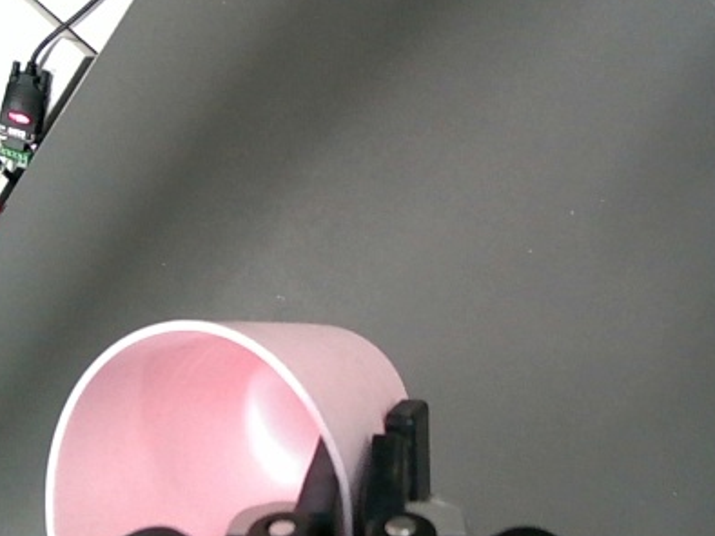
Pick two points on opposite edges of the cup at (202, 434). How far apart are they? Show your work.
True size ~ 8.1 cm
Opposite edges: (50, 451), (385, 414)
Apparent size = sqrt((385 - 50)**2 + (451 - 414)**2) = 337 px
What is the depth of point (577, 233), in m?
0.526
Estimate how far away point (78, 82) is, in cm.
59.5
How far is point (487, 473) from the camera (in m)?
0.579
